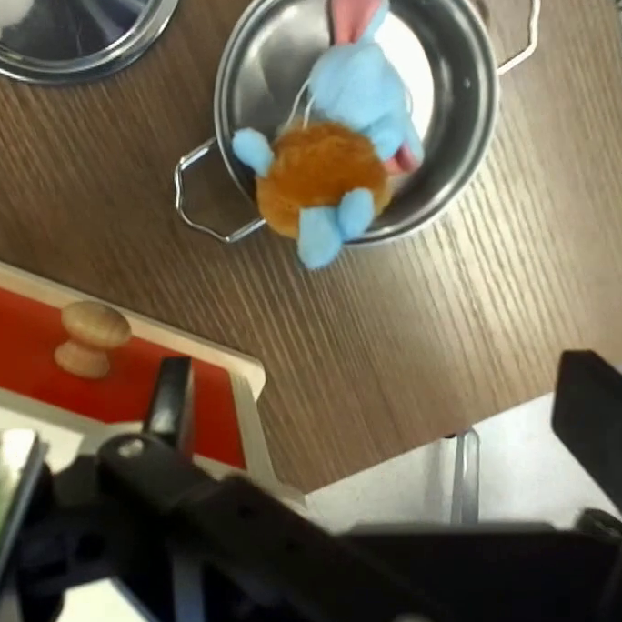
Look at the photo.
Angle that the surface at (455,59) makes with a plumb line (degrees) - 20°
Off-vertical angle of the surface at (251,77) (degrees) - 88°
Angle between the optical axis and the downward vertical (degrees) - 20°
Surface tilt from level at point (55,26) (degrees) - 1°
